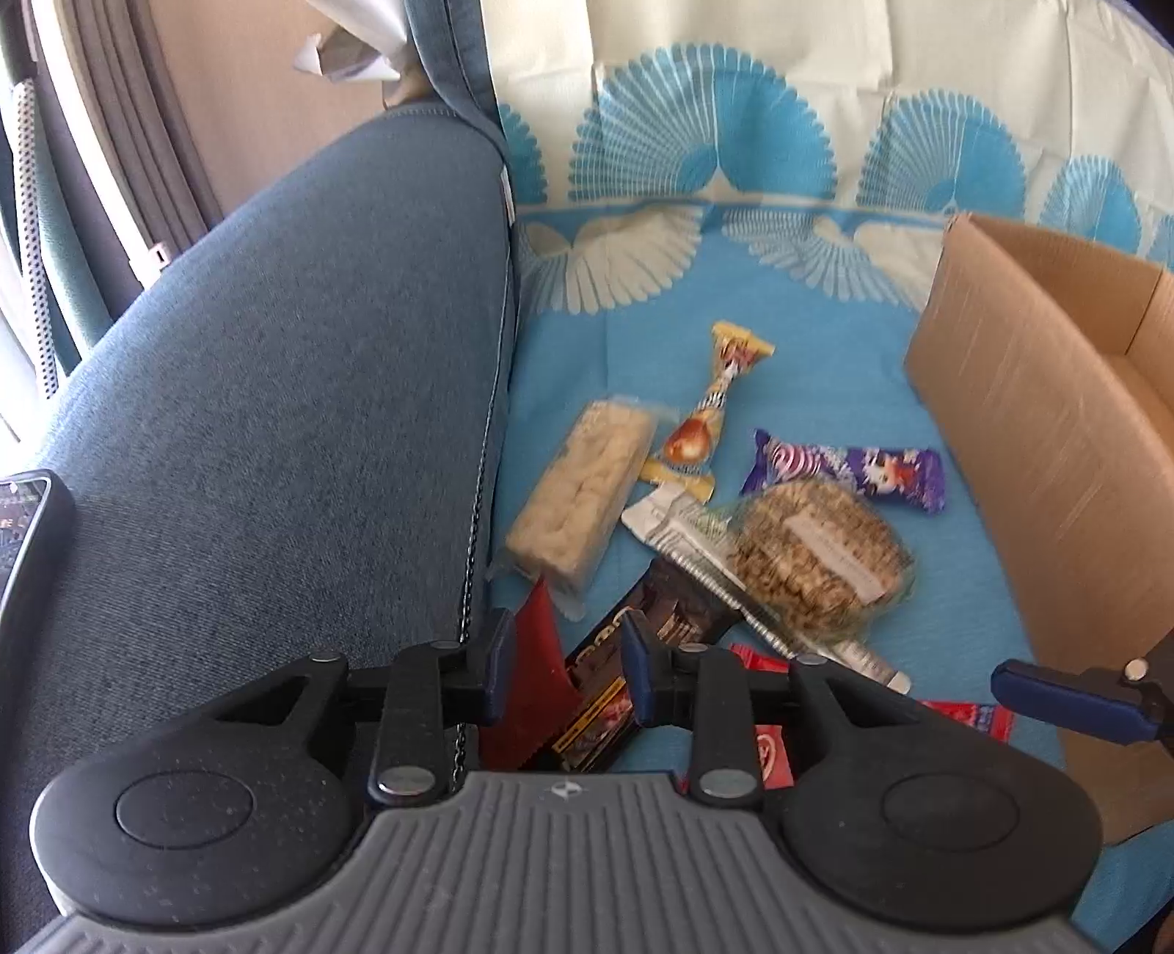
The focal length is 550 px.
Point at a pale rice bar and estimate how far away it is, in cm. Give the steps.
Pixel: (580, 492)
Opposite edges: (539, 479), (620, 516)
Span in pixels = sqrt((620 - 539)^2 + (516 - 479)^2) = 89 px
Real span ≈ 4.5 cm
Depth = focal length * real span / span in pixels = 550 * 4.5 / 89 = 27.8 cm
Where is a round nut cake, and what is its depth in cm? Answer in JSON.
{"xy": [815, 566], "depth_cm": 21.5}
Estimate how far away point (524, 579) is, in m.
0.269
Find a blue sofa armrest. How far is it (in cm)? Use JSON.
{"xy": [294, 382], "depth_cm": 15.1}
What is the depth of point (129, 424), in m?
0.117
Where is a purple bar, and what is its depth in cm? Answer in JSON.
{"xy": [852, 470], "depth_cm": 26.6}
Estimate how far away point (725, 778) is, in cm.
6.1
